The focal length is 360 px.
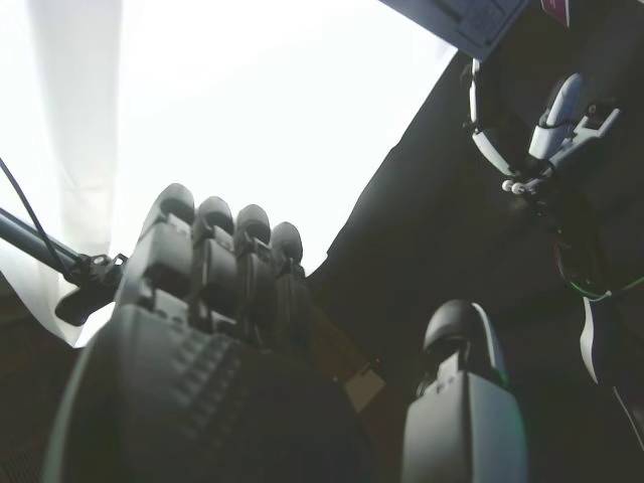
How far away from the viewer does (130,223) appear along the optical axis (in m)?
0.29

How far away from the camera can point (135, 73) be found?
0.20m
